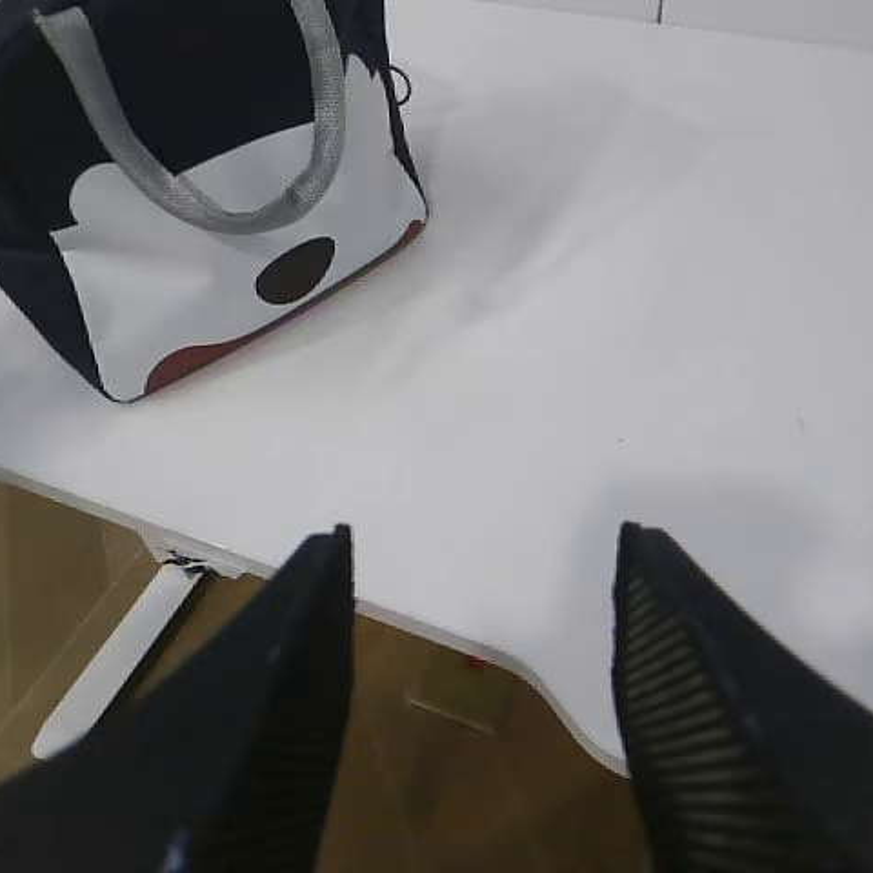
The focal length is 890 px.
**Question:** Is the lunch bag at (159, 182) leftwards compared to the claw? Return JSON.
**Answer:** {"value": true}

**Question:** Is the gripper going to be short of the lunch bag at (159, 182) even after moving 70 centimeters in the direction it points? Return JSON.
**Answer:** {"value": false}

